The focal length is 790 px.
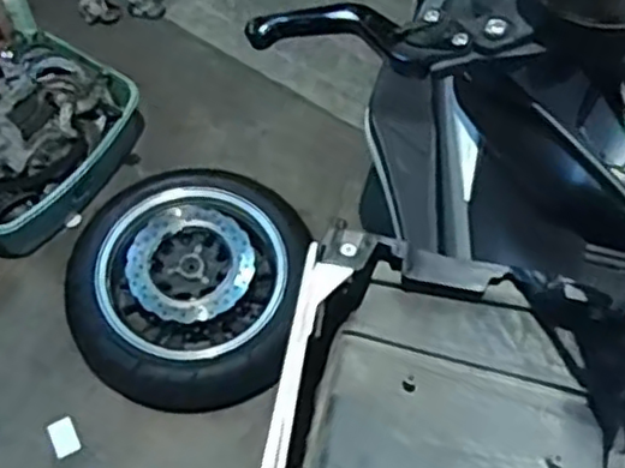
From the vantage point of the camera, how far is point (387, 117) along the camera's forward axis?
1293 millimetres

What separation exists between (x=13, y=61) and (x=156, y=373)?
73.4 cm

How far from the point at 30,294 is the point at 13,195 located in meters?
0.212

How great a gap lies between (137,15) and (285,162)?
559 mm

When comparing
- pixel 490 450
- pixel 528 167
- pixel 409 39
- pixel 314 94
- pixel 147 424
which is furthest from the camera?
pixel 314 94

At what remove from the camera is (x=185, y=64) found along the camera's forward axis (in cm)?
194.0

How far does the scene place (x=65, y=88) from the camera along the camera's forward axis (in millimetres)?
1634

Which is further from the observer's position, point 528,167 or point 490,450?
point 528,167

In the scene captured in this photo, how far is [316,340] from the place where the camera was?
1.908ft

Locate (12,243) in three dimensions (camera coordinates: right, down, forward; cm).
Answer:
(-61.3, 1.8, 159.1)

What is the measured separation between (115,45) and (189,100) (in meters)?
0.268

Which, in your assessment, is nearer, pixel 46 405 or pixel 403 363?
pixel 403 363

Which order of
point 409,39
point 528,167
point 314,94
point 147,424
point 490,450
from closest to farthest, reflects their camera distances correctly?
1. point 409,39
2. point 490,450
3. point 528,167
4. point 147,424
5. point 314,94

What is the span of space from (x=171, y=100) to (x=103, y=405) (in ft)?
2.512

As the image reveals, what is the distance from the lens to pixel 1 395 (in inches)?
59.29

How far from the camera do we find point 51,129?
1.567 metres

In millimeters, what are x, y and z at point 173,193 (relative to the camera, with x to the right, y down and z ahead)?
(-277, -80, 1563)

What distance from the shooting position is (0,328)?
157.7 centimetres

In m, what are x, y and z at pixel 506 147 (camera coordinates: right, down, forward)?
(0.254, -0.114, 1.041)

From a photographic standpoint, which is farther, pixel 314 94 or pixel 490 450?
pixel 314 94

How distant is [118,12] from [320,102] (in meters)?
0.571

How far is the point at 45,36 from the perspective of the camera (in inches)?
67.11

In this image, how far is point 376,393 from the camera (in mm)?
526
